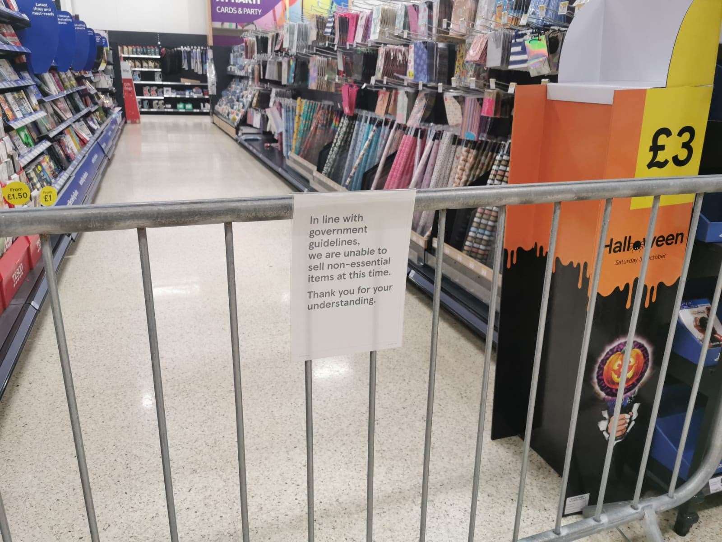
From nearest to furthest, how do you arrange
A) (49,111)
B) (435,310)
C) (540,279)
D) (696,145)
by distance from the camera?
1. (435,310)
2. (696,145)
3. (540,279)
4. (49,111)

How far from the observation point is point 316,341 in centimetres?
120

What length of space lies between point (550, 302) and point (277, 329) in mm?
1645

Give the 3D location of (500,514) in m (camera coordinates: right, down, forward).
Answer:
(0.45, 0.79, 1.86)

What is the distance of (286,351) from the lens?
9.49 ft

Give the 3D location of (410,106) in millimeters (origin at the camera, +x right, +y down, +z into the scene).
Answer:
(348, -1147, 3990)

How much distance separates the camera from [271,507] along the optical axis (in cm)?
186

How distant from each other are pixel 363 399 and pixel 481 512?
761 millimetres

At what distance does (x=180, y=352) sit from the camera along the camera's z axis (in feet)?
9.31

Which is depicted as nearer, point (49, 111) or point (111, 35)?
point (49, 111)

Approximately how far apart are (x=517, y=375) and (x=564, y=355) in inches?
9.9

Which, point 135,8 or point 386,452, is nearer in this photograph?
point 386,452

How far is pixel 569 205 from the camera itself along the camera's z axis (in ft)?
5.70

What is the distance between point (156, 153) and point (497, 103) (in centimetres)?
755

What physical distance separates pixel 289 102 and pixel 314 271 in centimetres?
670

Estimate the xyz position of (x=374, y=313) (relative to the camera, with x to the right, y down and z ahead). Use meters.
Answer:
(0.03, 0.09, 1.22)

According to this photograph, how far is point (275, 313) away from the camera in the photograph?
10.9 ft

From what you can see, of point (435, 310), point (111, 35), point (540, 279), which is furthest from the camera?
point (111, 35)

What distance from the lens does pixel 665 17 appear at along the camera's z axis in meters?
1.60

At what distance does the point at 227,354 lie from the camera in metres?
2.82

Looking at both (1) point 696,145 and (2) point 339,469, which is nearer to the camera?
(1) point 696,145

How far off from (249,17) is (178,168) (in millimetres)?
6917

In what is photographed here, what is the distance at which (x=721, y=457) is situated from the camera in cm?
171
